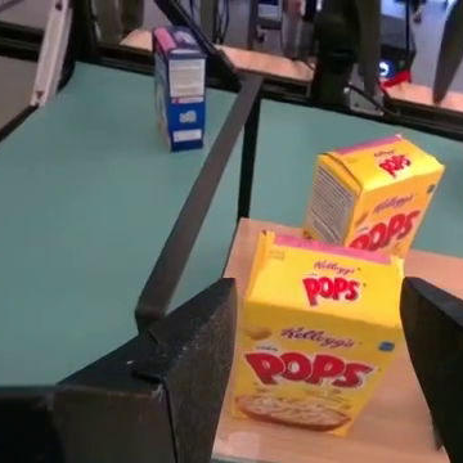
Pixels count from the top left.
### Would tapping the yellow cereal box at (319, 323) from the left move it closer to the middle of the image?
No

### Is the yellow cereal box at (319, 323) closer to the left or right edge of the photo?
Right

